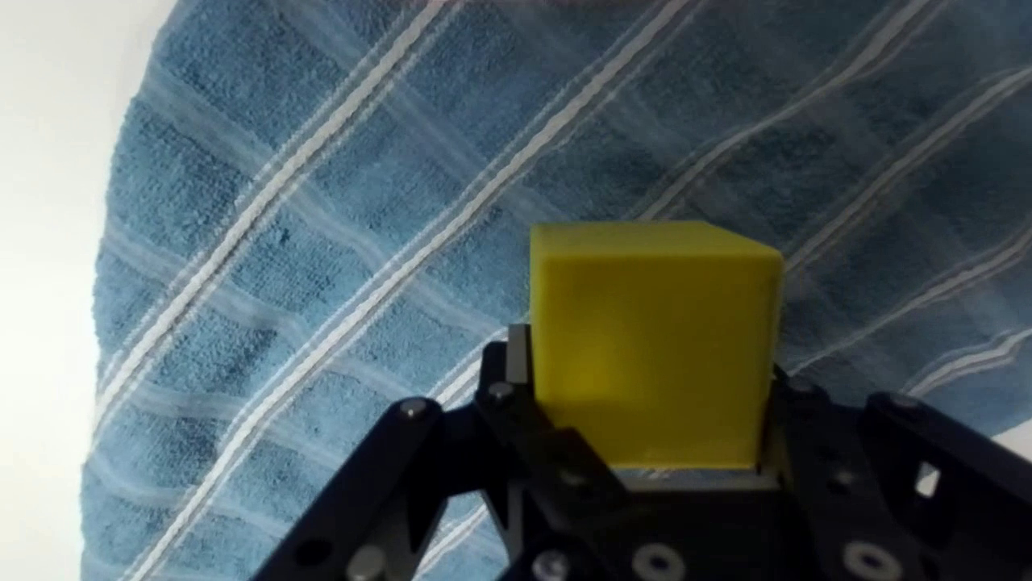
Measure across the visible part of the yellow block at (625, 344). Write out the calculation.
Real span ≈ 5.2 cm
Edge pixels: (531, 344), (773, 344)
Span in the image = 773 - 531 = 242 px
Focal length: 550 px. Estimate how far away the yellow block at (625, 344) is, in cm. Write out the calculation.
Distance from the camera = focal length * real span / span in the image = 550 * 5.2 / 242 = 11.8 cm
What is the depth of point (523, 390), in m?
0.127
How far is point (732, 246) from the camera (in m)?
0.122
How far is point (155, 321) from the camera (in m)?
0.205
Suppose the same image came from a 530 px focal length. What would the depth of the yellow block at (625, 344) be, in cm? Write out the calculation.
Distance from the camera = focal length * real span / span in the image = 530 * 5.2 / 242 = 11.4 cm
